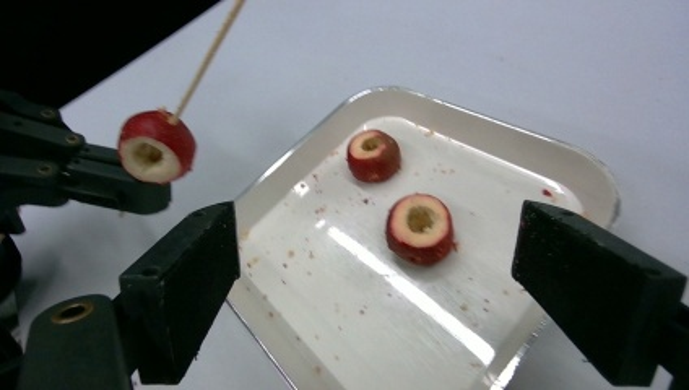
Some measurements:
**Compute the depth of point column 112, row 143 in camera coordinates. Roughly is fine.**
About 33 centimeters.

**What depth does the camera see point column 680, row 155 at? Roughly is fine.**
About 16 centimeters.

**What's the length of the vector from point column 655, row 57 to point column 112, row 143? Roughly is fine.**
About 41 centimeters.

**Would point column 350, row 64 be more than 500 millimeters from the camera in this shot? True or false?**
False.

